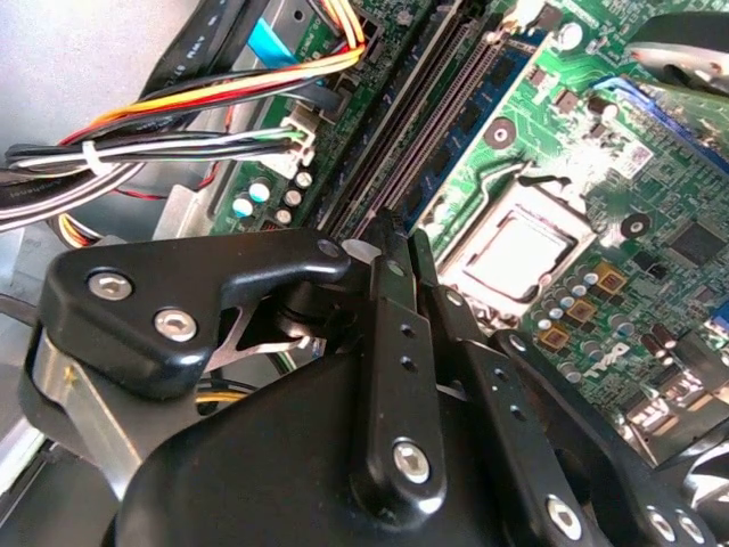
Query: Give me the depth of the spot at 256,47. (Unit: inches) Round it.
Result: 5 inches
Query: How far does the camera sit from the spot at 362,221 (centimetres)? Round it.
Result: 18 centimetres
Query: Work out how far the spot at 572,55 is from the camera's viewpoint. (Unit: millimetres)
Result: 157 millimetres
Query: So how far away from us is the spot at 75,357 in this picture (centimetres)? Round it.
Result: 7 centimetres
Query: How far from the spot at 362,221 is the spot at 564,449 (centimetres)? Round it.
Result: 11 centimetres
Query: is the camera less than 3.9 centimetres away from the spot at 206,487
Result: no
